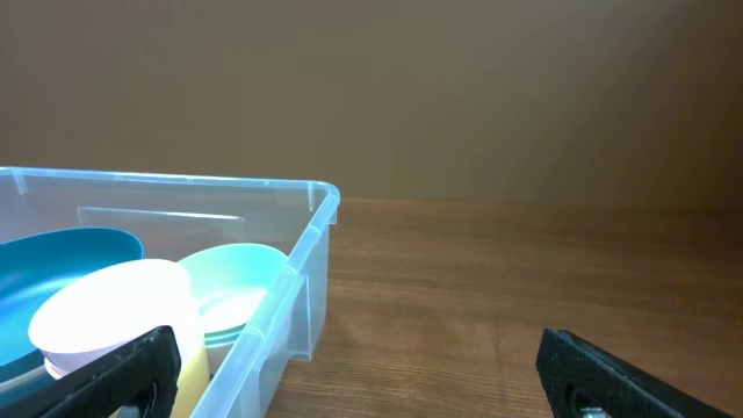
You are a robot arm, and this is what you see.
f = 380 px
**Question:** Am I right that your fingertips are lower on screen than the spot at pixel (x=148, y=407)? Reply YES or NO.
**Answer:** NO

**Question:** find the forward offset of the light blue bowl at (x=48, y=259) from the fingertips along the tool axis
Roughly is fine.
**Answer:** ~25 centimeters

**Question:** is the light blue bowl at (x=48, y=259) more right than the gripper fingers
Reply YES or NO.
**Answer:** NO

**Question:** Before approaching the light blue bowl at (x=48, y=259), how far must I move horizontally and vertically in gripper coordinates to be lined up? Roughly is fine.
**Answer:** left 32 centimeters; down 13 centimeters

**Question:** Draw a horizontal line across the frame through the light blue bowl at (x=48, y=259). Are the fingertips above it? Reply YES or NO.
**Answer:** NO

